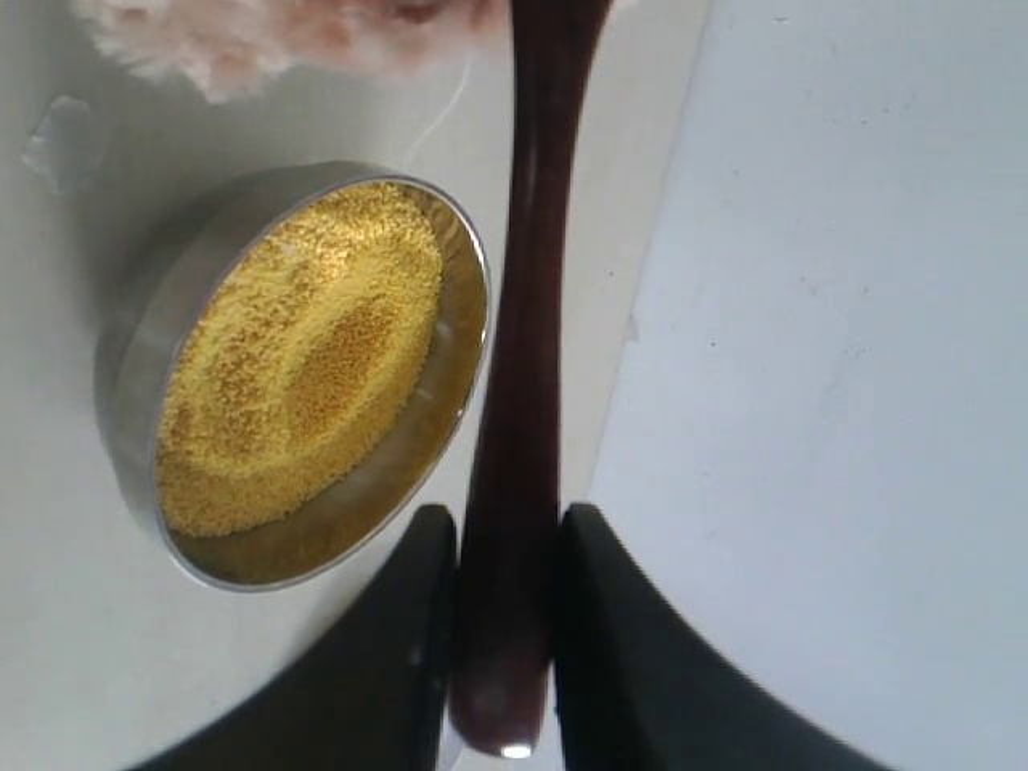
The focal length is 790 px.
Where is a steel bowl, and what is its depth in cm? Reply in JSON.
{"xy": [190, 256], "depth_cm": 20.2}
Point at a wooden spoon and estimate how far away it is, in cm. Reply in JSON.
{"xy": [505, 579], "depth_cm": 10.2}
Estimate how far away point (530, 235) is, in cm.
10.7
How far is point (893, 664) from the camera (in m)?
0.527
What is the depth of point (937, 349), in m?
0.461
